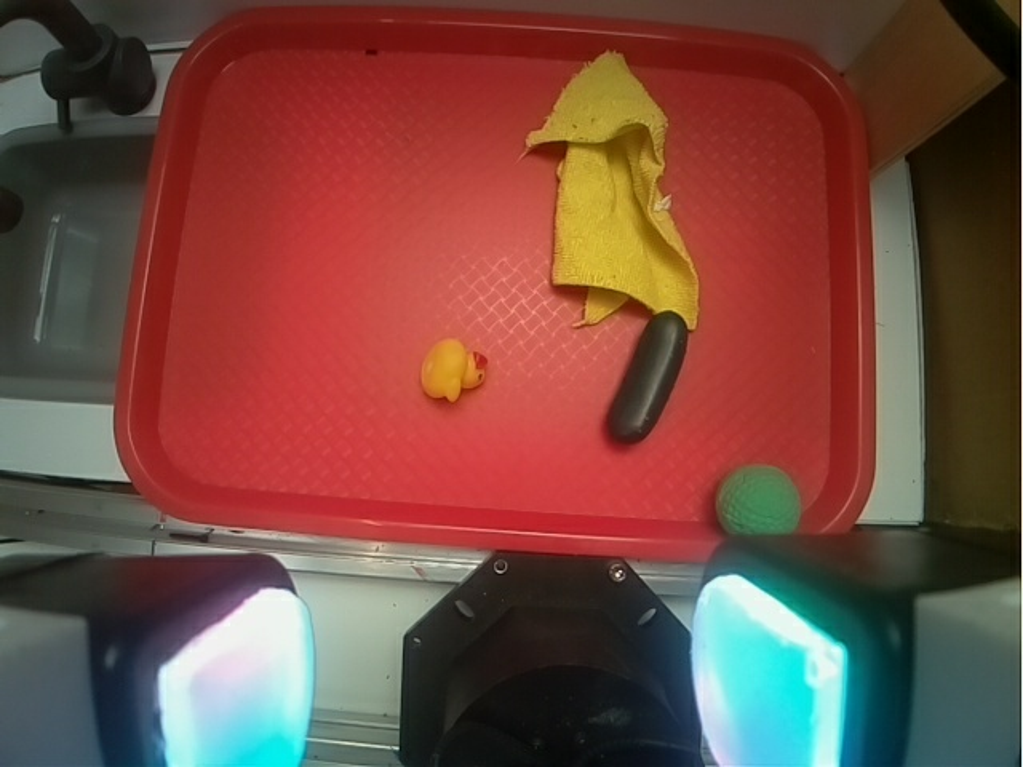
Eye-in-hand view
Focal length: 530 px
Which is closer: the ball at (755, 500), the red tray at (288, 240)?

the ball

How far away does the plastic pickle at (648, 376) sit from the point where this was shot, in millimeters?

270 millimeters

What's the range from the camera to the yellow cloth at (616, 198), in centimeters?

29.0 centimeters

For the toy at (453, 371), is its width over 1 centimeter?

yep

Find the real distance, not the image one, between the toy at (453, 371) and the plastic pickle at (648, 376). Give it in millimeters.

100 millimeters

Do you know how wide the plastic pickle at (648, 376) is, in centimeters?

2.6 centimeters

